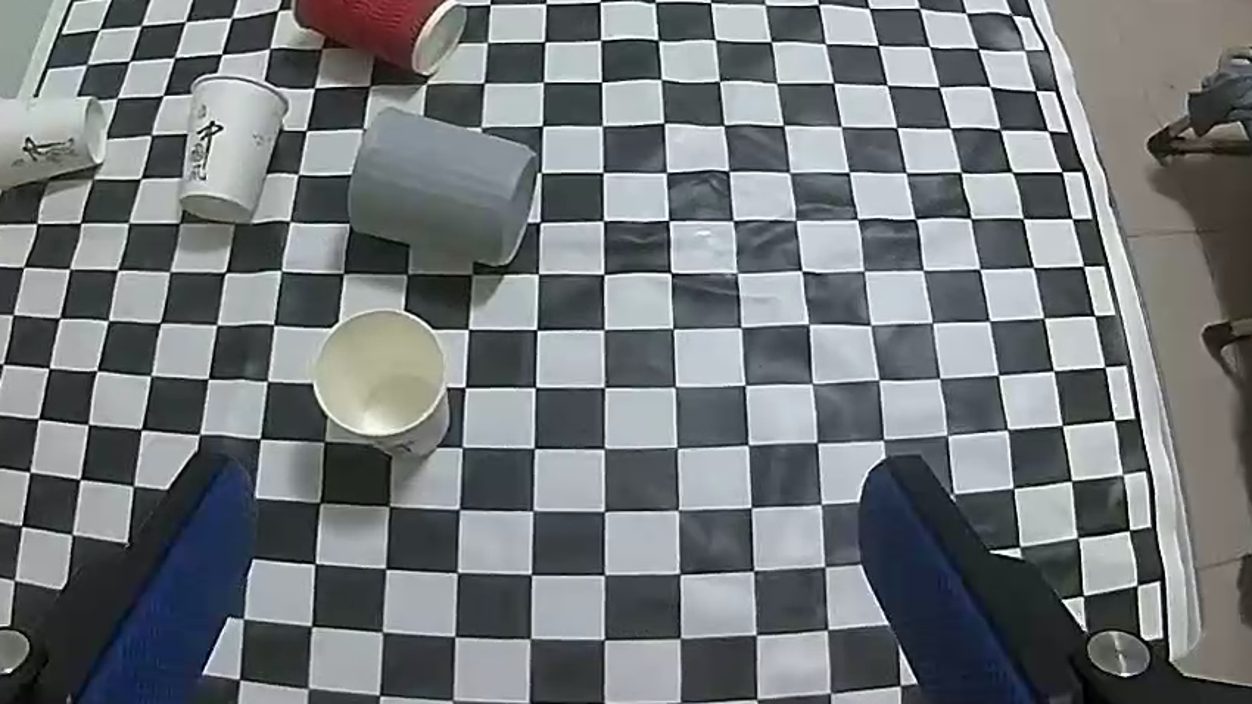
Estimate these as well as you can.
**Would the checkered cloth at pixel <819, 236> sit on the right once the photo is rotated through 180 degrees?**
No.

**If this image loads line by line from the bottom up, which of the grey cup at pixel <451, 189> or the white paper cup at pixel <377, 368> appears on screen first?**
The white paper cup.

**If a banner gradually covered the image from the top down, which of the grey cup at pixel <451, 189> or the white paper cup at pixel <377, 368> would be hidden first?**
The grey cup.

